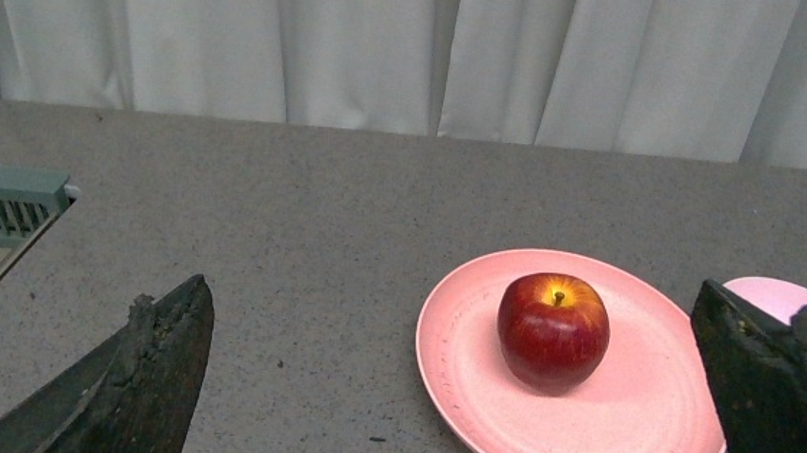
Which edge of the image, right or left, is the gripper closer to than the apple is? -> left
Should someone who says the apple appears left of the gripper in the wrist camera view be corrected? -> yes
